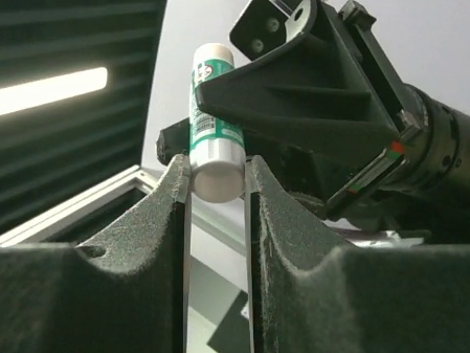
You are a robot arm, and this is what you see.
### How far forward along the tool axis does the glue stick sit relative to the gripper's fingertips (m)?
0.006

